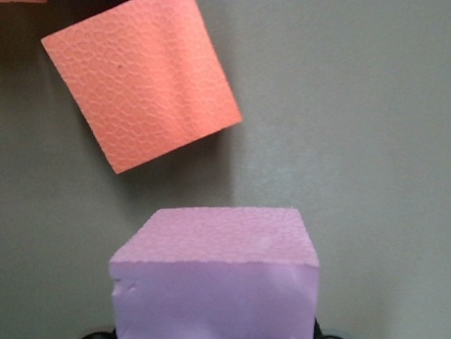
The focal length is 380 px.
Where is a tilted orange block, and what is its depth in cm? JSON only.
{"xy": [140, 72], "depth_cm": 14.8}
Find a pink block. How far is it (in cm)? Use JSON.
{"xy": [214, 331], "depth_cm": 11.0}
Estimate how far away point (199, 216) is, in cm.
15.9
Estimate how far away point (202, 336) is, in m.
0.11
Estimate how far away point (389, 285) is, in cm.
27.9
